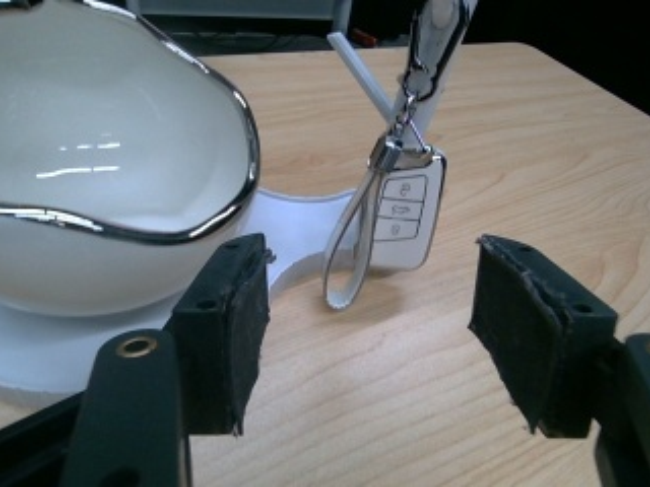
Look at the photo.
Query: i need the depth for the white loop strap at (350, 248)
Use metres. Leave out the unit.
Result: 0.249
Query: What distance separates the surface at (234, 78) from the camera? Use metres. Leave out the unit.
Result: 0.397
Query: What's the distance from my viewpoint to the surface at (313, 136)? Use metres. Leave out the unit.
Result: 0.354
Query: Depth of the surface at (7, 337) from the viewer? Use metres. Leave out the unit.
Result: 0.183
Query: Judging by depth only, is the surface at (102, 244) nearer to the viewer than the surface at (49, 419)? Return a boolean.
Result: False
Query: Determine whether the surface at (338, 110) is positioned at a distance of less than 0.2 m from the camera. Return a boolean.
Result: False
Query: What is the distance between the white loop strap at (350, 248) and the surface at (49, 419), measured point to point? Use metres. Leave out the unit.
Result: 0.196
